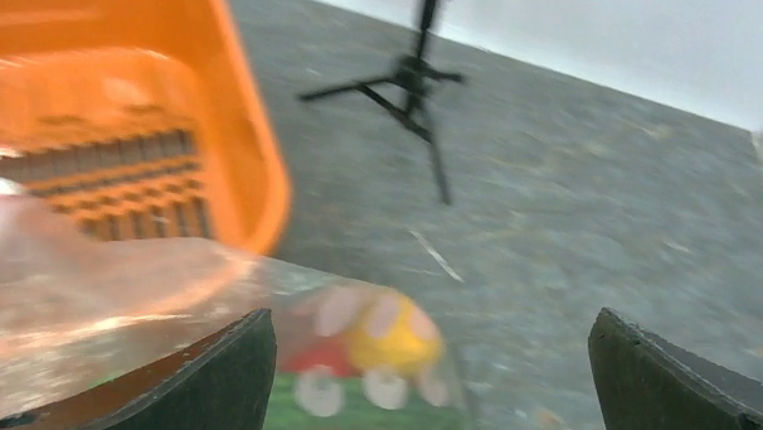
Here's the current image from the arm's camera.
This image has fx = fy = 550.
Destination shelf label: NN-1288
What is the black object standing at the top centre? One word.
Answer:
Tripod
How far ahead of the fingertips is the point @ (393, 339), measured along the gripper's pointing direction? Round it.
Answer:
roughly 3 in
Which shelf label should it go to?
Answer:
It should go to the shelf labelled NN-1288.
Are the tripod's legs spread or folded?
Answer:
Spread open
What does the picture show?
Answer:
Between two dark gripper fingers, a clear plastic package with colourful printing lies near an orange slatted basket, with a black tripod standing on a grey surface behind.
